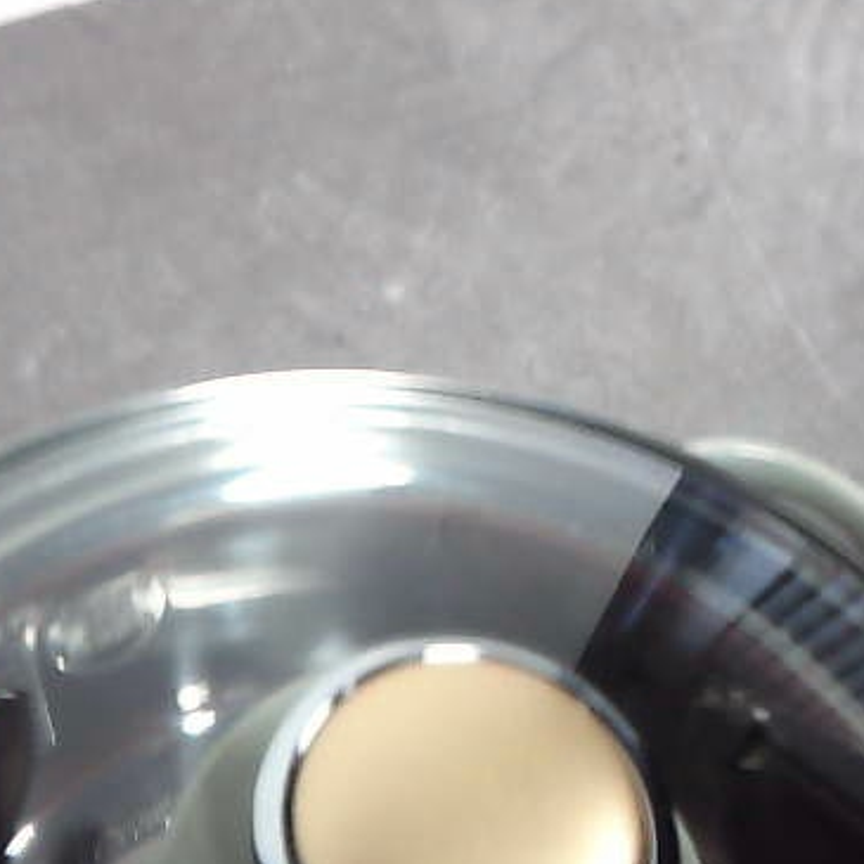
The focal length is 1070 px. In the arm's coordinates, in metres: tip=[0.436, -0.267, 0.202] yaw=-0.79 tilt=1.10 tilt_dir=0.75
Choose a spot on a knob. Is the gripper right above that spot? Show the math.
Knob: at (455, 841)
Going straight down, the gripper lands at: (365, 718)
Offset right in the image ≈ 0.009 m
Offset up in the image ≈ -0.020 m
Image right, in the arm's axes = (cos(yaw), sin(yaw)) = (cos(-0.79), sin(-0.79)) = (0.704, -0.710)
Image up, in the arm's axes = (-sin(yaw), cos(yaw)) = (0.710, 0.704)
Move = offset right × image right + offset up × image up = 0.009 × (0.704, -0.710) + (-0.020) × (0.710, 0.704) = (-0.008, -0.020) m
New position = tip + move = (0.436, -0.267) + (-0.008, -0.020) = (0.428, -0.287) m
Length of the move = √((-0.008)² + (-0.020)²) = 0.022 m
Lined up (within 0.02 m)? 0.022 ≥ 0.02, so no
